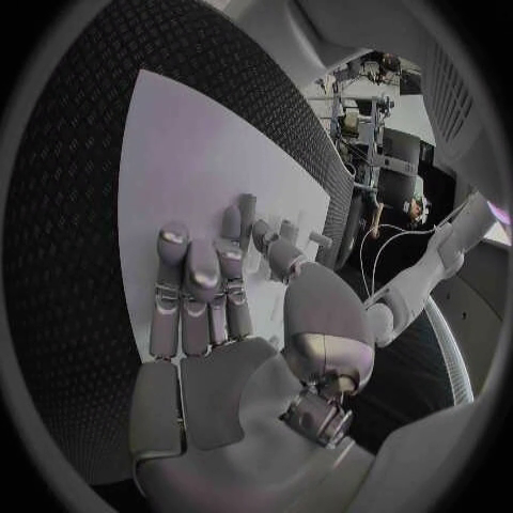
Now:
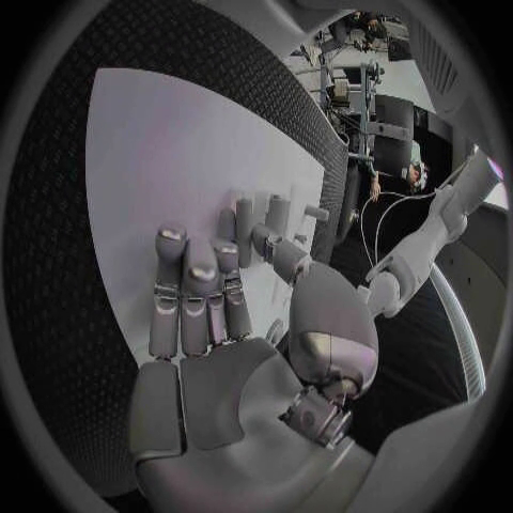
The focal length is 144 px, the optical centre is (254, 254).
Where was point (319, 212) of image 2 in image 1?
[322, 238]
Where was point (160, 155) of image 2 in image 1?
[182, 164]
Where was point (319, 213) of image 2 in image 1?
[322, 239]
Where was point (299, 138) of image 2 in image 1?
[308, 165]
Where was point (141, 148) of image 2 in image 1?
[165, 153]
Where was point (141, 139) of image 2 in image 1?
[165, 145]
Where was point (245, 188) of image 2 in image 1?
[255, 208]
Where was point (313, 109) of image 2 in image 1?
[322, 137]
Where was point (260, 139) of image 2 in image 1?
[273, 163]
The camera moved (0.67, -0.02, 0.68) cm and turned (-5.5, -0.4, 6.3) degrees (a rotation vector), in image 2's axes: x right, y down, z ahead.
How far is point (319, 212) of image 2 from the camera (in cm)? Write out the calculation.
Same point in image 1: (322, 238)
Lens distortion: small
Without the rotation = (322, 238) rotated by (5.5, 0.4, -6.3) degrees = (321, 216)
Shift in y = 216 - 212 = 4 px, too small to triangulate
Depth ~ 23.0 cm
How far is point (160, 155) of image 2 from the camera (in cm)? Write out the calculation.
Same point in image 1: (182, 164)
Lens distortion: too large to triangulate
Depth ~ 7.9 cm
